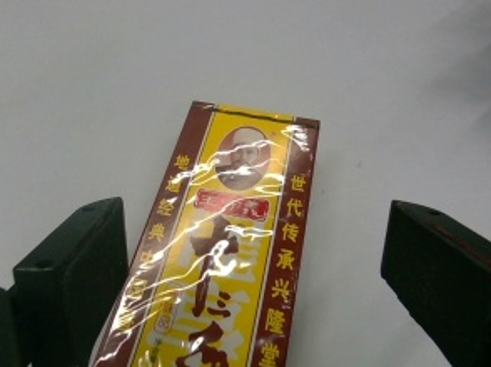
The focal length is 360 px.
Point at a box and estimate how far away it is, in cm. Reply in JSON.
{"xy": [194, 339], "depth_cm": 11.5}
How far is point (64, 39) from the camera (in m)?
0.23
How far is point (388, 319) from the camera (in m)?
0.14
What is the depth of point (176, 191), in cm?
14.2
